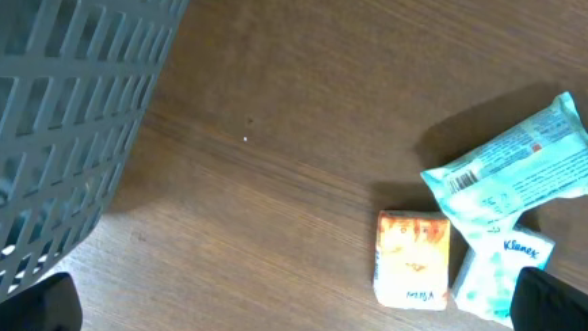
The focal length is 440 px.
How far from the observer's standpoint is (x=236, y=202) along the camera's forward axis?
1.263ft

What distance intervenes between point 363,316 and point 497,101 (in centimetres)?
21.3

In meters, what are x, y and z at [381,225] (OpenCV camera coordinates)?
(0.069, 0.047, 0.350)

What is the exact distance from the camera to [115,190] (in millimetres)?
395

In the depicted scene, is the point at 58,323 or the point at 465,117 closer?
the point at 58,323

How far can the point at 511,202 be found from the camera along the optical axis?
323 mm

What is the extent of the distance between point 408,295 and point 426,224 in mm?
59

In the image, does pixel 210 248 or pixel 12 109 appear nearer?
pixel 12 109

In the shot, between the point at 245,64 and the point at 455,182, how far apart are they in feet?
0.634

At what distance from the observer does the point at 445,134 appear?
1.168ft

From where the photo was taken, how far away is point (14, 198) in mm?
220

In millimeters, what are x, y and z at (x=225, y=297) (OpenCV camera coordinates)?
(-61, 117, 399)

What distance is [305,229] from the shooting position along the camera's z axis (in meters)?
0.381

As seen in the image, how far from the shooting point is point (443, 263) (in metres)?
0.347

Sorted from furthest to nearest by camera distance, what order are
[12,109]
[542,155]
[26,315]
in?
[542,155], [12,109], [26,315]

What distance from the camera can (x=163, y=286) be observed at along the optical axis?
405 mm

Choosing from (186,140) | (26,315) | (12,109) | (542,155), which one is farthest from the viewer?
(186,140)

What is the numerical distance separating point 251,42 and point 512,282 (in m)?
0.281

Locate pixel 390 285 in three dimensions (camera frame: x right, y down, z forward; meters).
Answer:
(0.077, 0.095, 0.355)

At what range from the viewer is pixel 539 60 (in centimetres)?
33.9

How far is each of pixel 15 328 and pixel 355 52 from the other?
0.317m

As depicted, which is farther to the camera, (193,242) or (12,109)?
(193,242)

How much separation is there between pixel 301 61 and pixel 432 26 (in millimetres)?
109
